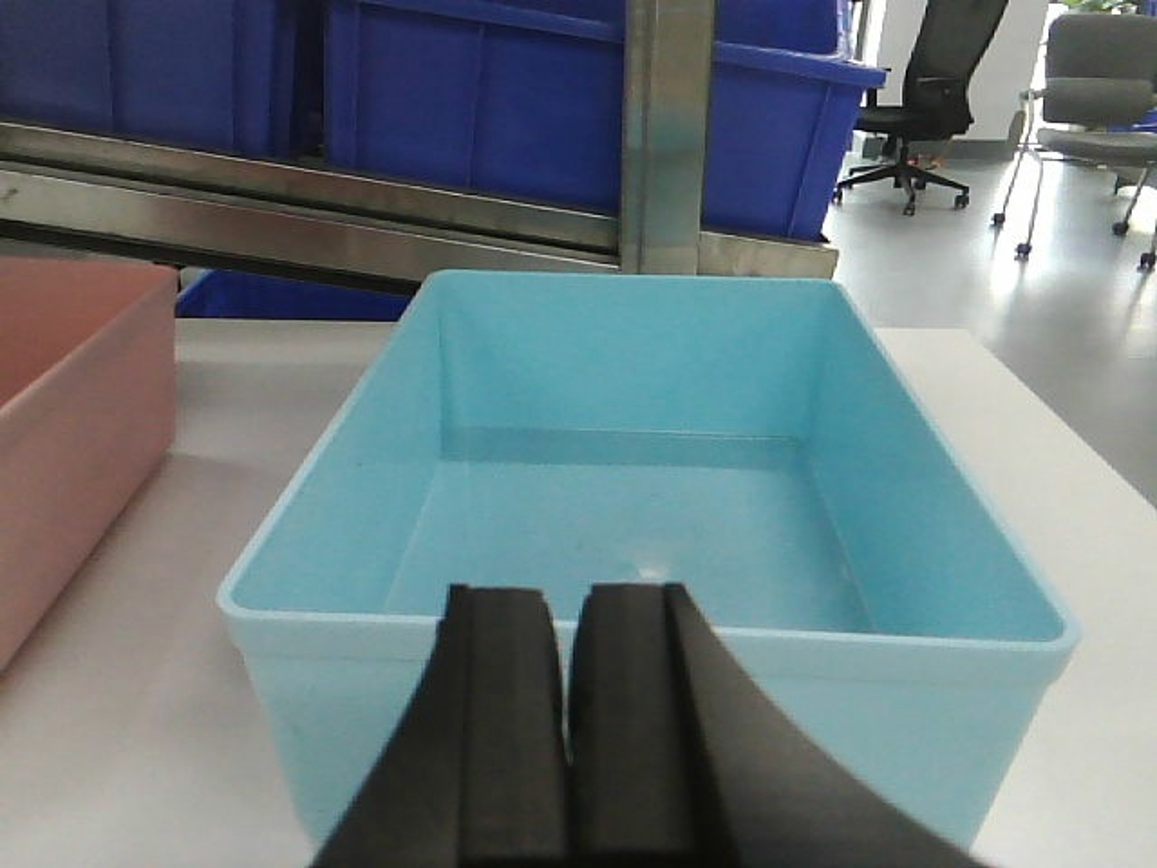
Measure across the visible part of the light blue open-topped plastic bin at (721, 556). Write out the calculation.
True span ≈ 23.4 cm
Edges: (243, 554), (1024, 558)
Span in pixels = √((1024 - 243)² + (558 - 554)²) = 781 px
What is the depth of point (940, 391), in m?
0.636
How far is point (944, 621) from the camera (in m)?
0.325
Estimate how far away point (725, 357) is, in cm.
54.0
